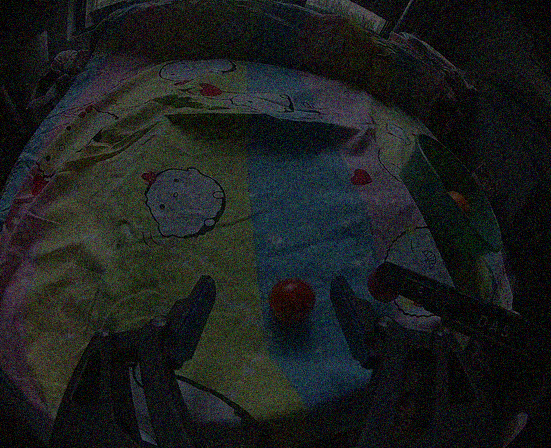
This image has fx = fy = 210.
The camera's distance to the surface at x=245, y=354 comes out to 0.125 m.
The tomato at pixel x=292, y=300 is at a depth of 0.131 m.
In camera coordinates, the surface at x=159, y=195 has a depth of 0.154 m.
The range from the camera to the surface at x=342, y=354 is 0.138 m.
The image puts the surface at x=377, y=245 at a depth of 0.196 m.
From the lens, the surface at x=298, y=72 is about 0.412 m away.
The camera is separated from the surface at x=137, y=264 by 0.113 m.
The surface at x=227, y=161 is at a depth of 0.214 m.
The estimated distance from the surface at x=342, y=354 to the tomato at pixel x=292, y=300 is 0.067 m.
